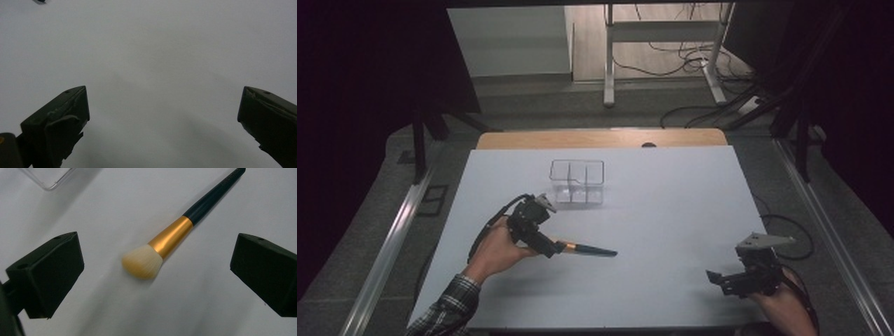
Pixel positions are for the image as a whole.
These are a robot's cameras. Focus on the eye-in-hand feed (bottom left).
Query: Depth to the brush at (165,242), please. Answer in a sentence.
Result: The depth is 14.6 cm.
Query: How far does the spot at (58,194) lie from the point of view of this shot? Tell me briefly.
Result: Around 16.0 cm.
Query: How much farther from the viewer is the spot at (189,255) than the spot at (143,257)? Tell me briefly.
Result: Roughly 2.5 cm farther from the camera.
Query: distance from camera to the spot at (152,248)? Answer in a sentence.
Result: It's roughly 14.2 cm from the lens.
